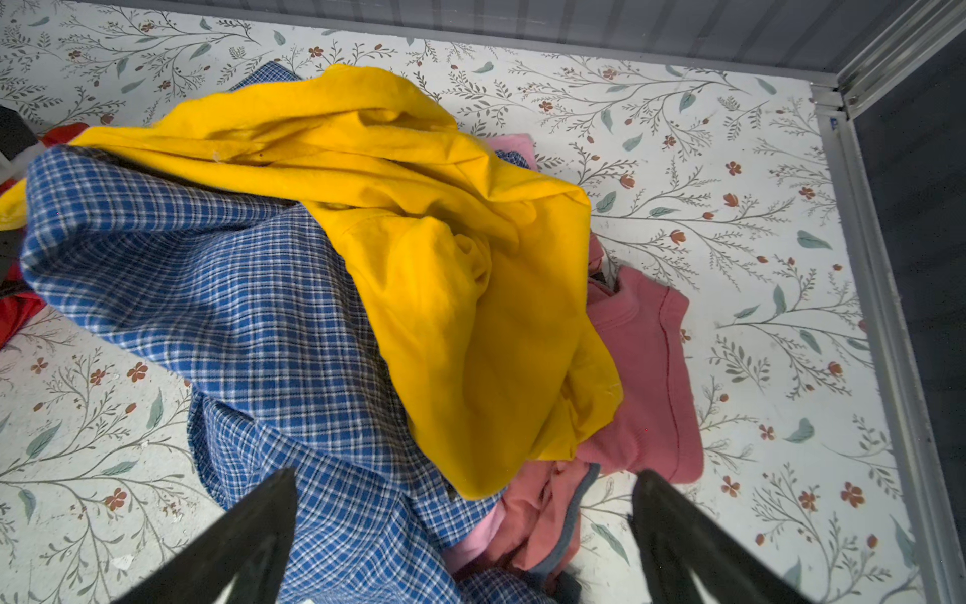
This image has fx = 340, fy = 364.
> Which lies nearer to the arm's fingertips, the cloth at (x=209, y=280) or the yellow garment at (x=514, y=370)?
Options: the cloth | the yellow garment
the yellow garment
